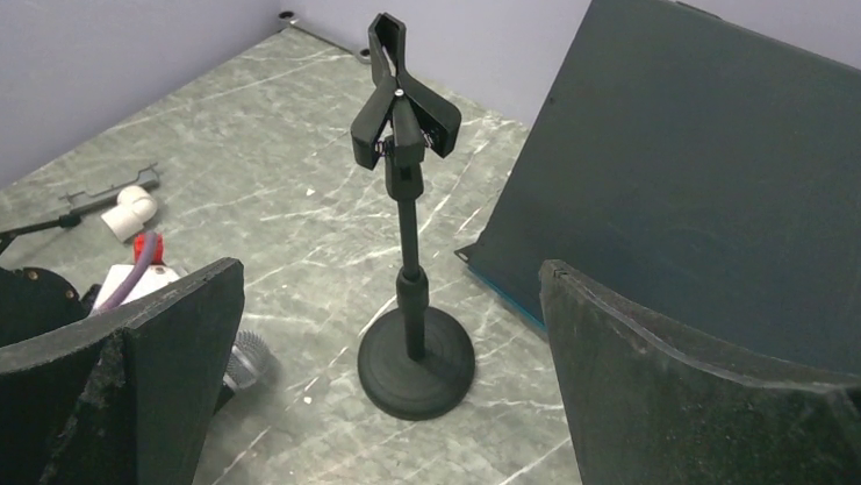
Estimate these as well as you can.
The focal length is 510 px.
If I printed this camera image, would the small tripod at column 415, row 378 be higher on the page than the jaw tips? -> no
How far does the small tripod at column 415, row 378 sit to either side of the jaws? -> 1.1 centimetres to the right
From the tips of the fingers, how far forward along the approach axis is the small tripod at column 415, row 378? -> 9.2 centimetres
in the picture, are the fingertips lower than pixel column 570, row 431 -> no
